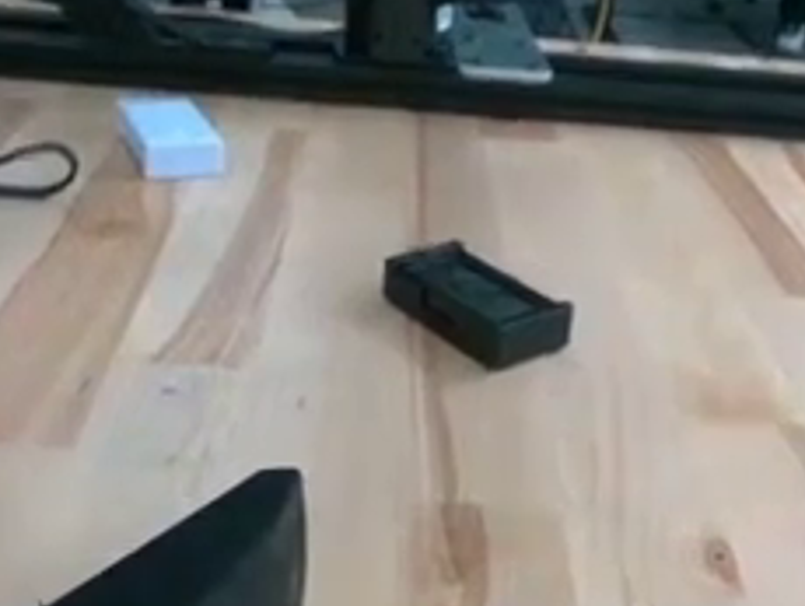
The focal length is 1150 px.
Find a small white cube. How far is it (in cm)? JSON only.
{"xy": [176, 138], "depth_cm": 49.0}
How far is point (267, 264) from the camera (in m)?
0.424
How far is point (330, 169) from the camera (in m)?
0.516
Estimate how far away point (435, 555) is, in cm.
28.7
